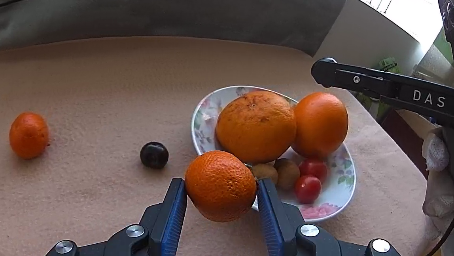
1. Guess how far the pink cloth is from the lens.
a. 0.147 meters
b. 0.042 meters
c. 0.023 meters
d. 0.079 meters
a
2. Could you estimate how far the floral plate is from the camera?
a. 0.233 meters
b. 0.065 meters
c. 0.123 meters
a
3. How wide does the mandarin measure?
a. 0.049 meters
b. 0.030 meters
b
